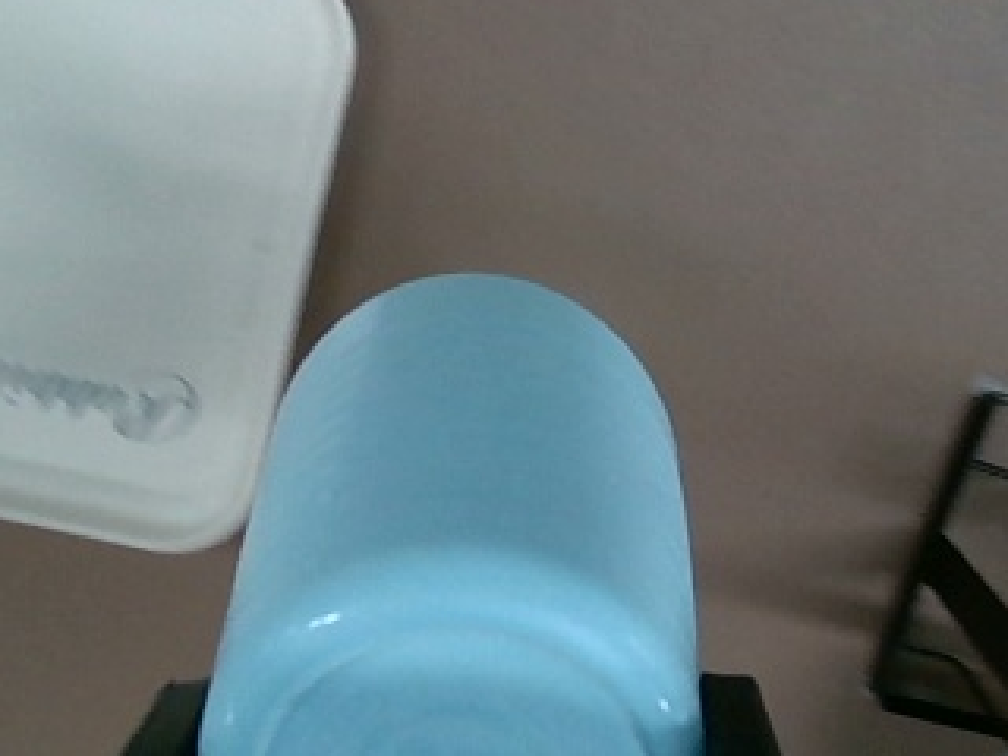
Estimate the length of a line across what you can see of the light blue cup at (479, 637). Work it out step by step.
Physical span: about 5.4 cm
Edges: (225, 637), (694, 637)
Span in pixels = 694 - 225 = 469 px
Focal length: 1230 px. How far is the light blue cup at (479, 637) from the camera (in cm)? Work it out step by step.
Distance from the camera = focal length * physical span / span in pixels = 1230 * 5.4 / 469 = 14.2 cm
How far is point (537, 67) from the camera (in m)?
0.42
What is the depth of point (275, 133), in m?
0.42
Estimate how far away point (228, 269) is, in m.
0.43
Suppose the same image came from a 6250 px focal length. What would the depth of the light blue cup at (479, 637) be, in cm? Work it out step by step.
Distance from the camera = focal length * physical span / span in pixels = 6250 * 5.4 / 469 = 72.0 cm
